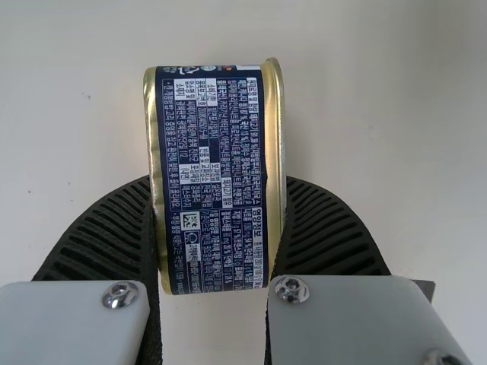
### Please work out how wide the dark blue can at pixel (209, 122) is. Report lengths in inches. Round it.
2 in, roughly.

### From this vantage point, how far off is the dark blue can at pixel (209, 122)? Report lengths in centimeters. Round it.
Around 10 cm.

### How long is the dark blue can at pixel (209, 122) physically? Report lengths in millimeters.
Best guess, 78 mm.

